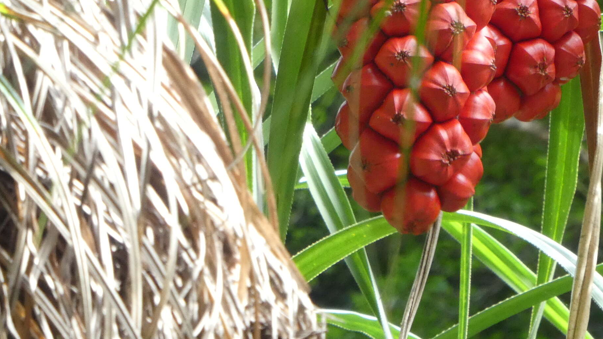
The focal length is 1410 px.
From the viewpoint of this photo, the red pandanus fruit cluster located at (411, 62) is 78.9 cm away.
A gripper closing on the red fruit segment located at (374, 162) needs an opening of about 3.1 cm.
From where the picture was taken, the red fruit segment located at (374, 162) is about 87.6 cm away.
